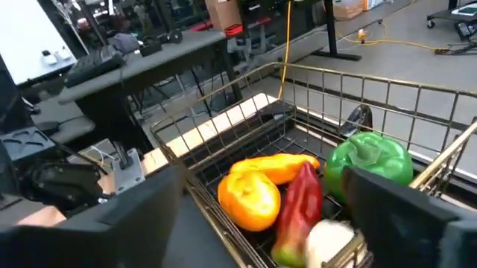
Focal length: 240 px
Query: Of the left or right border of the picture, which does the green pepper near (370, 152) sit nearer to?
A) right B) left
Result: A)
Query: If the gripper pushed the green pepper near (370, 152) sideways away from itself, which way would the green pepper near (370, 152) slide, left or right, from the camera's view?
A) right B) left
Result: A)
